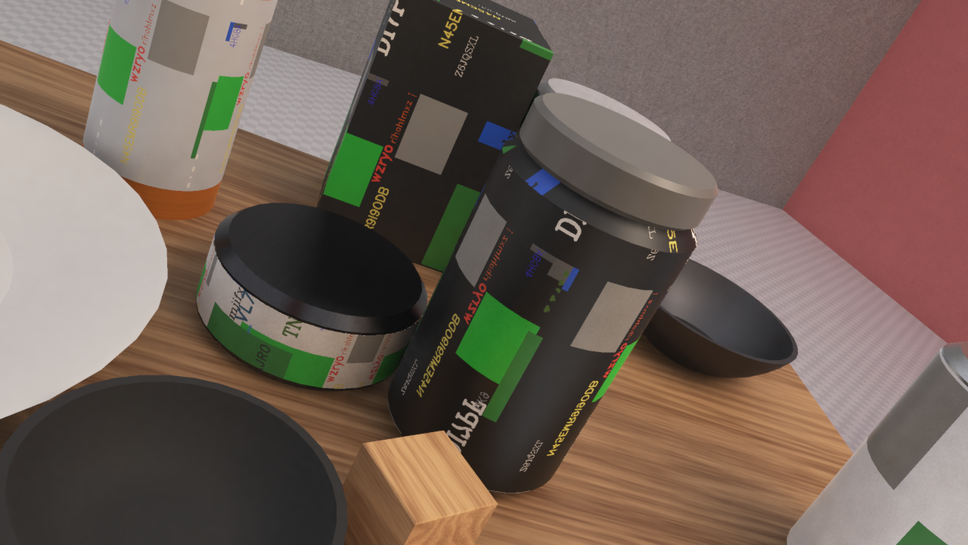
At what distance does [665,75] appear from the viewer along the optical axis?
329.7 centimetres

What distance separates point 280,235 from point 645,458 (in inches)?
7.15

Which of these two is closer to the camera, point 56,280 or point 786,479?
point 56,280

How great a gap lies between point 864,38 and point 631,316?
3.815 m

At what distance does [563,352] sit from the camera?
0.825ft

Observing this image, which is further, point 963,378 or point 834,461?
point 834,461

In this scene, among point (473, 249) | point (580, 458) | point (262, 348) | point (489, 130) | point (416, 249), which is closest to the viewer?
point (473, 249)

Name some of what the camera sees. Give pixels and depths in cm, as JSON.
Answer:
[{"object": "bowl", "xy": [722, 324], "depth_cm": 49.0}, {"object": "box", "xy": [432, 120], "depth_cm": 37.5}]

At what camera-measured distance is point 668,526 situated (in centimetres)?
31.4

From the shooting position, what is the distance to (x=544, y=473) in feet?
0.937

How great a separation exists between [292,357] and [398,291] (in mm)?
50

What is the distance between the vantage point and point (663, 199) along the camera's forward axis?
0.232 m

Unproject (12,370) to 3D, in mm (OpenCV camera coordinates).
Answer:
(-131, 27, 222)

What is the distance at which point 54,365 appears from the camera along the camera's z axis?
22.6 centimetres

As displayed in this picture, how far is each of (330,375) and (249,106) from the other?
6.721ft

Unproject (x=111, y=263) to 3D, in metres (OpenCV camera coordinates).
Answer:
(-0.131, -0.003, 0.281)

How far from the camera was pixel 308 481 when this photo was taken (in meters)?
0.228

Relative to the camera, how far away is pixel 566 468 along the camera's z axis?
0.318 m
